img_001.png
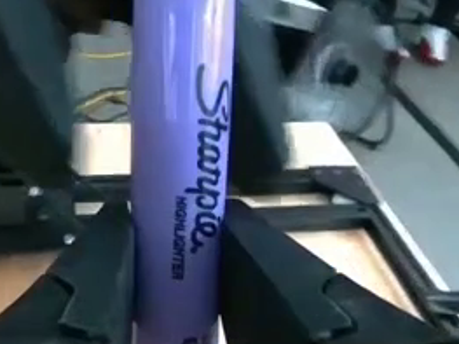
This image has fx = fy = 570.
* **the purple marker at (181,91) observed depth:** 8.8 centimeters
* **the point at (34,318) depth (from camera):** 6.2 centimeters
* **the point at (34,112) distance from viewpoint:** 8.6 centimeters
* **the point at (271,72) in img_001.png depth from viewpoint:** 11.9 centimeters
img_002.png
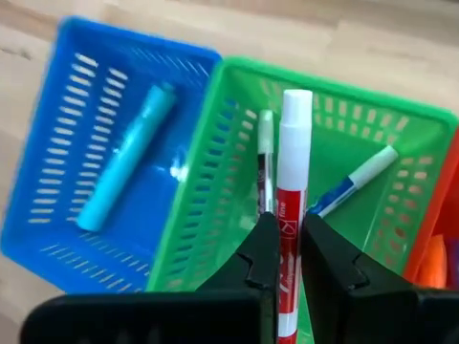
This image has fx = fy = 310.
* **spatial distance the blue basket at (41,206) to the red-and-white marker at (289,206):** 19.1 centimeters
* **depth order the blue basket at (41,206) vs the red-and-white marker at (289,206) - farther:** the blue basket
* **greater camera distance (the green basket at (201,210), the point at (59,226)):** the point at (59,226)
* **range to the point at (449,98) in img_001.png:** 280.3 centimeters
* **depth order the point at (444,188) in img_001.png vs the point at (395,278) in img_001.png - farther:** the point at (444,188) in img_001.png
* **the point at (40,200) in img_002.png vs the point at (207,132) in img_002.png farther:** the point at (40,200) in img_002.png
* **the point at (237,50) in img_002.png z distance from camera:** 21.5 centimeters
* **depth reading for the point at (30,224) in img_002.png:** 21.9 centimeters
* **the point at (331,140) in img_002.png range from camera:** 18.3 centimeters
